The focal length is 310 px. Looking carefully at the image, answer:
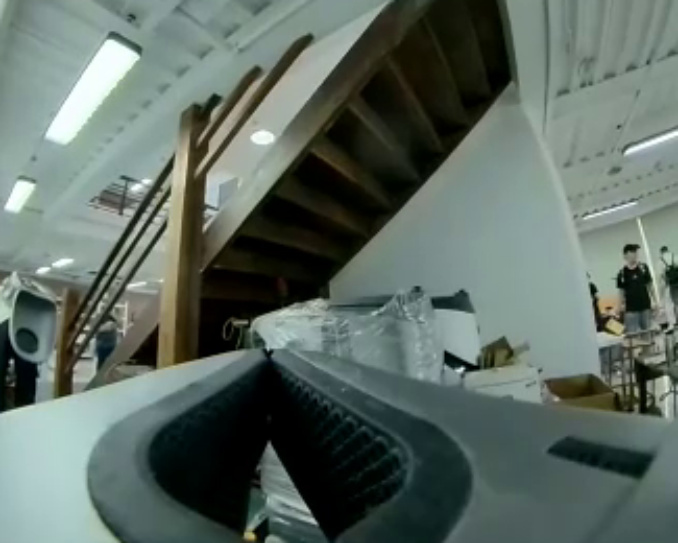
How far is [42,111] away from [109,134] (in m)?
0.739

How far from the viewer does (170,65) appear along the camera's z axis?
1883 mm

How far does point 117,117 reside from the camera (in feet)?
7.641

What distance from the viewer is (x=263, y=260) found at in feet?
8.007

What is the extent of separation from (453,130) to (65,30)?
10.820ft

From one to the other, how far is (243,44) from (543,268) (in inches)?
110.63

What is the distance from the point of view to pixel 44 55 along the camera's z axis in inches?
54.04

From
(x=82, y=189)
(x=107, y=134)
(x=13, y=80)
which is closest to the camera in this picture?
(x=13, y=80)

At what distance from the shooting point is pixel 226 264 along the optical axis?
2.070 m

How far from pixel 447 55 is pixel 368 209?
1422mm

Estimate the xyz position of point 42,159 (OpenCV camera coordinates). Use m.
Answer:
(-3.584, -1.236, 2.651)

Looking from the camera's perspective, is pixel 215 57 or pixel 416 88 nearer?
pixel 215 57

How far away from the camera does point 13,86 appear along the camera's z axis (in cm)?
151.8

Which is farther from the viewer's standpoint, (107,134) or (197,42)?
(107,134)

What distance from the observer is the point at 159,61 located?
1816mm

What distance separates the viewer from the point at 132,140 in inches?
93.19

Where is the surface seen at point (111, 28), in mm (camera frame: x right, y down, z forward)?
(-1502, -1635, 1388)

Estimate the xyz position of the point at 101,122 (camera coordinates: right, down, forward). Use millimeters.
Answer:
(-2310, -1414, 2314)

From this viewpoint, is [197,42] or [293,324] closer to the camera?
[293,324]

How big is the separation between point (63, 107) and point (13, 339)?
172.6 cm

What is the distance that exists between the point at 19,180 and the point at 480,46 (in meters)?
4.929

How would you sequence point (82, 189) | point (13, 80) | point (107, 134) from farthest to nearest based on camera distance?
1. point (82, 189)
2. point (107, 134)
3. point (13, 80)

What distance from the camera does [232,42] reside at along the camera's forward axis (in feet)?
5.274
